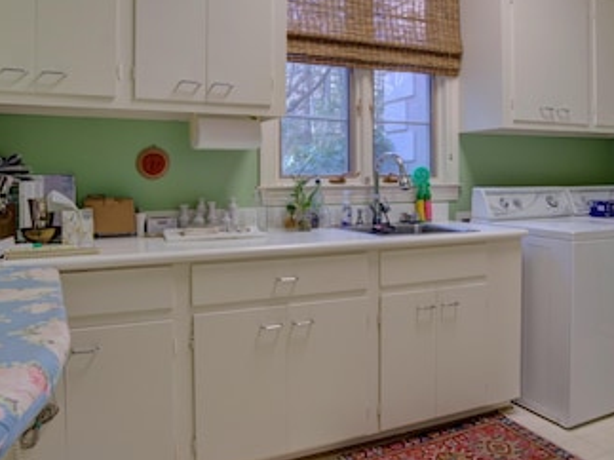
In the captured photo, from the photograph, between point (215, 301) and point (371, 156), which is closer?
point (215, 301)

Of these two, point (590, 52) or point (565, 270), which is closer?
point (565, 270)

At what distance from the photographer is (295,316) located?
2.07 metres

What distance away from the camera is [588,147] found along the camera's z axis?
11.1 ft

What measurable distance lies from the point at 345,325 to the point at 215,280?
558mm

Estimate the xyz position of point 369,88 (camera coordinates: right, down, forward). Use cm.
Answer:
(35, -77, 277)

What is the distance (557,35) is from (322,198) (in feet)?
5.23

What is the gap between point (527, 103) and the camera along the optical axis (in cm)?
270

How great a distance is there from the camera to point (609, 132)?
298cm

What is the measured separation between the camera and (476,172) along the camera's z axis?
9.91 ft

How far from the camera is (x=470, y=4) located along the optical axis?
2791mm

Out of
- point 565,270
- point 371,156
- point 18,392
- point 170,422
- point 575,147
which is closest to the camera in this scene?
point 18,392

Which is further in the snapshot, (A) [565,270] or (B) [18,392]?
(A) [565,270]

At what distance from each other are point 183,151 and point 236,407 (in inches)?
43.9

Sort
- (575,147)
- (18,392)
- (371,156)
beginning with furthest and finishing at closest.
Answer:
(575,147) → (371,156) → (18,392)

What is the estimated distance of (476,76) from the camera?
2806 mm

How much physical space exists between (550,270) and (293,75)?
5.17 feet

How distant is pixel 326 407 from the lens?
216 centimetres

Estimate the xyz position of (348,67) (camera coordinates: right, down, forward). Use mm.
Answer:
(227, -860, 2700)

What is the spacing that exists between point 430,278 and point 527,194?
3.66 feet

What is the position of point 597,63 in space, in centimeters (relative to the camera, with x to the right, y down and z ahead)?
(169, -96, 286)

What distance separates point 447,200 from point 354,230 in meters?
0.71

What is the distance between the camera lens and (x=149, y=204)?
2.38 metres
